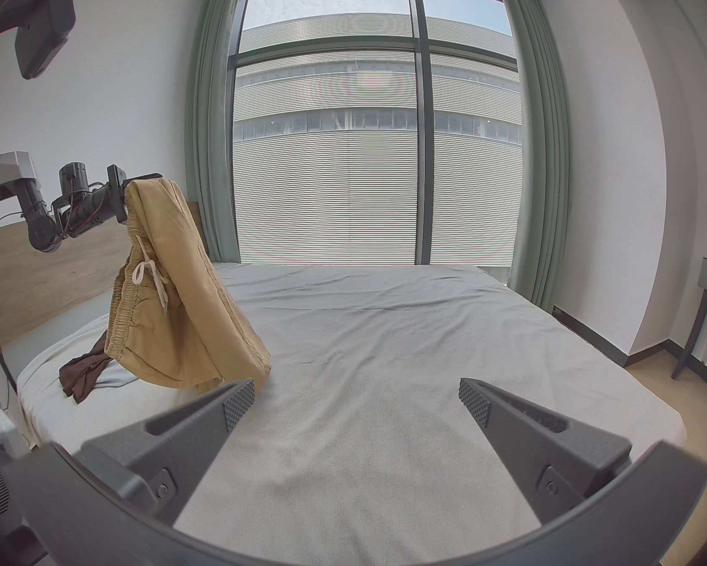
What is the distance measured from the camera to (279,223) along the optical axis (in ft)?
5.081

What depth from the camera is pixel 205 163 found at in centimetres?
124.0

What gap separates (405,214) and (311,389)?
135.9 centimetres

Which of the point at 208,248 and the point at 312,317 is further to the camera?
the point at 208,248

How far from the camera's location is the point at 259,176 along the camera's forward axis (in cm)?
144.8

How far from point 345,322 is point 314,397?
329mm

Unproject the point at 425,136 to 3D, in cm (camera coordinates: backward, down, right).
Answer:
(-121.3, -93.7, 46.2)

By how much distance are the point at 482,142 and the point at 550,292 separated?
3.931 ft

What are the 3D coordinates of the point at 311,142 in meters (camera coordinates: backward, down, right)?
(-1.367, -0.983, -0.300)

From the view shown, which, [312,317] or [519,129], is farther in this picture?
[519,129]

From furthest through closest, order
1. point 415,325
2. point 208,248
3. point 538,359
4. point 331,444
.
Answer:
1. point 208,248
2. point 415,325
3. point 538,359
4. point 331,444

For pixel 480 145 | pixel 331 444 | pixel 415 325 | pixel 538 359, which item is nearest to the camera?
pixel 331 444

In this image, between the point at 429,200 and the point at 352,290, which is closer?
the point at 352,290

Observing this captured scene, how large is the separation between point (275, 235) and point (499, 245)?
166.4 cm

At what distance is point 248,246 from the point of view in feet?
5.255

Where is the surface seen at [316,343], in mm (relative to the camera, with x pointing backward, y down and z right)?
(-626, 176, -107)

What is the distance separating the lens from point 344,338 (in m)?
0.653

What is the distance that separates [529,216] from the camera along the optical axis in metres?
1.209

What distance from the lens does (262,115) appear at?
1305 mm

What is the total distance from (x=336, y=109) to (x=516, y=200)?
144.9 centimetres

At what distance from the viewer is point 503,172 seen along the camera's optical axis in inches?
50.00

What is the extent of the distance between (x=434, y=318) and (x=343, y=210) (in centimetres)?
105.6

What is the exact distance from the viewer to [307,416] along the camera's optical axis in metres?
0.394
